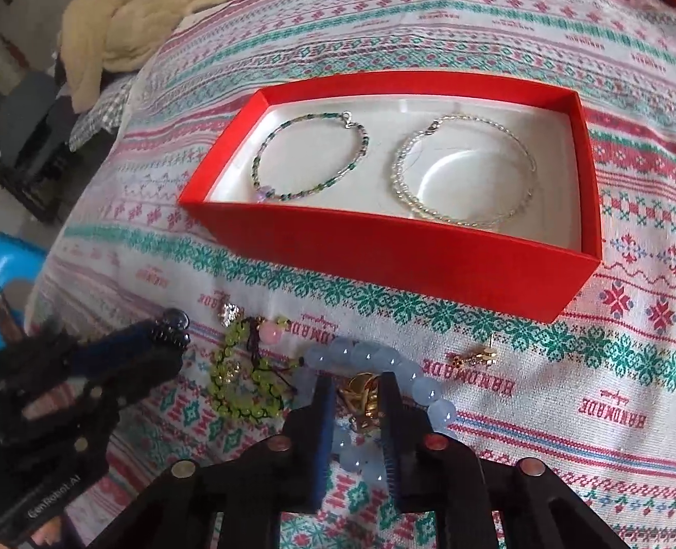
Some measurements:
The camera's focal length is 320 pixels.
Where along the depth axis is point column 329, row 297, counting from the camera? Reply in plain English.
Measured from the camera, point column 329, row 297 is 15.7 centimetres away.
Camera-to-point column 209, row 177 range? Reply in plain English.
The camera is separated from point column 209, row 177 by 16.1 centimetres.
What distance is point column 413, row 448 from the camera at? Reply in plain English.
The picture puts point column 413, row 448 at a depth of 7.4 centimetres.
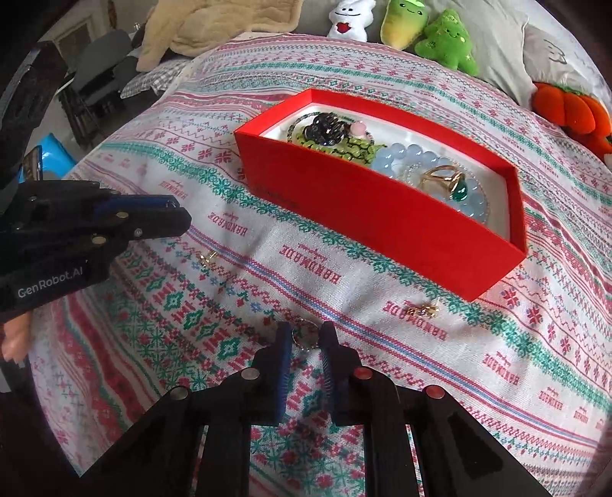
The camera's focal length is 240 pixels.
Where along the depth axis is point column 215, row 128, counting from the camera? Reply in plain English.
Measured from the camera, point column 215, row 128 is 21.3 centimetres away.
Camera-to-point column 453, row 348 range? Reply in plain English.
The camera is separated from point column 453, row 348 by 11.4 centimetres.
What distance is point column 272, row 190 from the camera at? Reply in plain English.
The picture puts point column 272, row 190 at a depth of 15.9 centimetres.
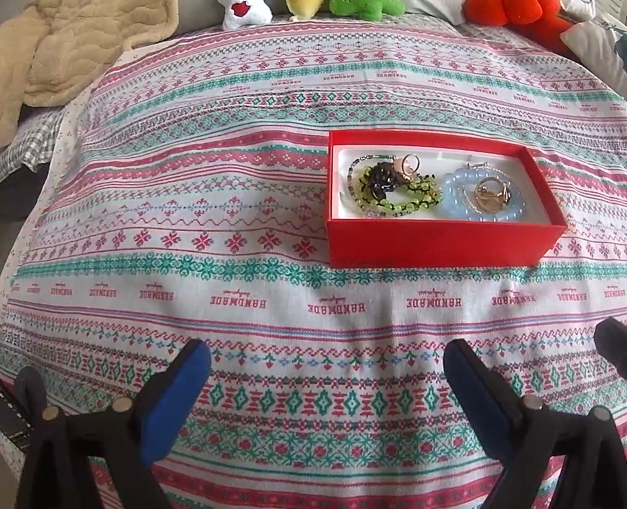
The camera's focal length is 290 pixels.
Where along the depth axis is point column 544, row 317, counting from the camera? Reply in plain English.
Measured from the camera, point column 544, row 317 is 17.4 centimetres away.
Camera-to-point column 362, row 251 range? Reply in plain English.
The camera is separated from point column 362, row 251 by 19.5 centimetres.
What distance is point column 349, row 359 from the camera at? Reply in plain English.
The picture puts point column 349, row 359 at a depth of 18.2 centimetres.
